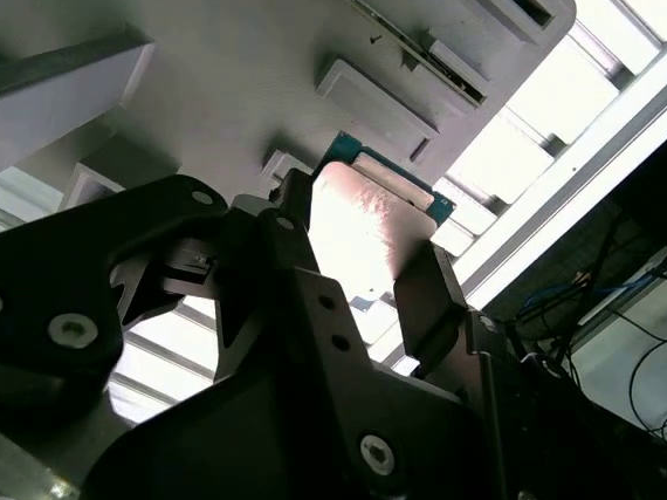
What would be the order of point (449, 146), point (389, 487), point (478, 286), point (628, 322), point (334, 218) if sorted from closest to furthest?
point (389, 487)
point (334, 218)
point (449, 146)
point (478, 286)
point (628, 322)

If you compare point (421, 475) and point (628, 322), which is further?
point (628, 322)

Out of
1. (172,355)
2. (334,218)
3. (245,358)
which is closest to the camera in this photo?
(245,358)

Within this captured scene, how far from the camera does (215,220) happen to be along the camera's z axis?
109 millimetres

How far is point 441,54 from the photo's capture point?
0.179 meters

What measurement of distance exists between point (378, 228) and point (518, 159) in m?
0.120

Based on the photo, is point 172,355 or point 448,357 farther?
point 172,355

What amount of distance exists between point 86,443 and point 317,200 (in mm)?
96

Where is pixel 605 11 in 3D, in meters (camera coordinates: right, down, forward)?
(0.116, -0.102, 0.198)

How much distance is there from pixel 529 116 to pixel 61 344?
0.218 metres

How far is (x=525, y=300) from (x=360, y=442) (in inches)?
52.96

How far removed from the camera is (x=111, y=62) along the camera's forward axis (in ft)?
0.565

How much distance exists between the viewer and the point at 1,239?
0.074m

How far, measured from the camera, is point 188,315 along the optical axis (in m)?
0.285

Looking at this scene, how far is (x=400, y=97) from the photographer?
21.0 centimetres

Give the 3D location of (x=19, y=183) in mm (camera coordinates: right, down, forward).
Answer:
(-164, -35, 239)

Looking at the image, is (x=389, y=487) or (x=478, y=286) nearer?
(x=389, y=487)

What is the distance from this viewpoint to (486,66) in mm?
203

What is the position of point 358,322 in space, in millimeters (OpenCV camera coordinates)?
(15, 45, 285)

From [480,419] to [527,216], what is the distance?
18.6 cm

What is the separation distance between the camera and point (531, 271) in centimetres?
125.0

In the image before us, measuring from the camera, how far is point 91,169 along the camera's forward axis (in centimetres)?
18.7

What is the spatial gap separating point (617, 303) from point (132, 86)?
1.233 meters
